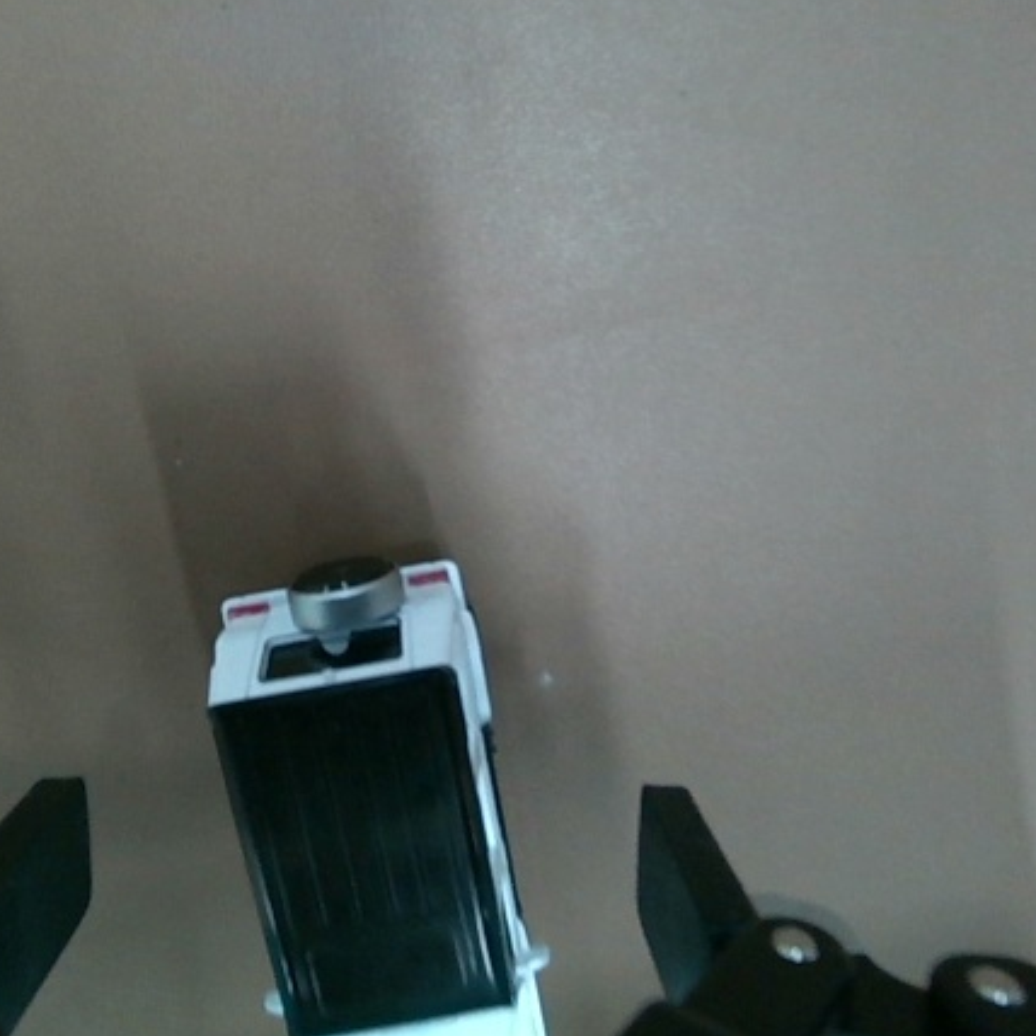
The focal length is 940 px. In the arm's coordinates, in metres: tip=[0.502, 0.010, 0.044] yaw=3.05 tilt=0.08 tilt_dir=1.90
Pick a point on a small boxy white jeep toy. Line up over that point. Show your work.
Small boxy white jeep toy: pixel (366, 841)
Going straight down, the gripper lands at: (372, 809)
Gap right in the image ≈ -0.001 m
Gap up in the image ≈ -0.004 m
Image right, in the arm's axes = (cos(yaw), sin(yaw)) = (cos(3.05), sin(3.05)) = (-0.996, 0.091)
Image up, in the arm's axes = (-sin(yaw), cos(yaw)) = (-0.091, -0.996)
Move = gap right · image right + gap up · image up = -0.001 · (-0.996, 0.091) + (-0.004) · (-0.091, -0.996) = (0.001, 0.004) m
Goal = tip + move = (0.502, 0.010) + (0.001, 0.004) = (0.503, 0.014) m
Distance to move = √(0.001² + 0.004²) = 0.004 m
Lined up already (within 0.02 m)? 0.004 < 0.02, so yes
